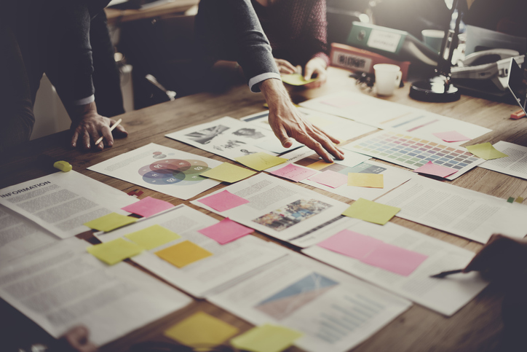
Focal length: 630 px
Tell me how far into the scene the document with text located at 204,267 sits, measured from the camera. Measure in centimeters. 94 centimeters
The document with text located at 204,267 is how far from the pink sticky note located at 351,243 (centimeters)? 24 centimeters
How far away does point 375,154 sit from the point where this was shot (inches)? 52 inches
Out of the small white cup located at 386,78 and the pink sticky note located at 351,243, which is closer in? The pink sticky note
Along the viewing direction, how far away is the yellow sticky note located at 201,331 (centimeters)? 84 centimeters
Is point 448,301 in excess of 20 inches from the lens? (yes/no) Yes
